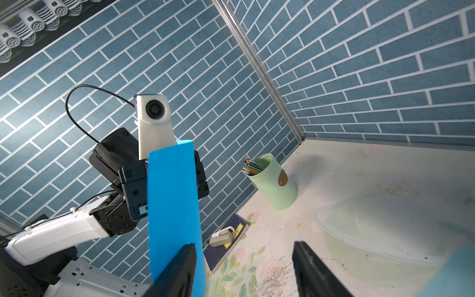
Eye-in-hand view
Operator: Is the green pencil cup at pixel (x=273, y=183) too wide for a 200 millimetres grip?
Robot: nope
Operator: Ignoring horizontal offset, is the dark notebook at pixel (x=216, y=254) down or up from the green pencil cup at pixel (x=273, y=183) in the frame?
Robot: down
